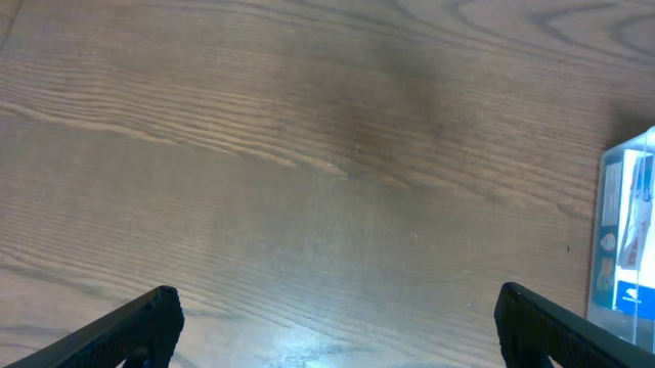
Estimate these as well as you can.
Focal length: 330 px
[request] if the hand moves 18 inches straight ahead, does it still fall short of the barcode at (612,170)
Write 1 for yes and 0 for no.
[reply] 0
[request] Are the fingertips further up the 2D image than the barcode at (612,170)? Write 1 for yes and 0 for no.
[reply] 0.
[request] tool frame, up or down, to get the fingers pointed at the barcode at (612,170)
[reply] It's down.
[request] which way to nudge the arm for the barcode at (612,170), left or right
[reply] Easy: right.
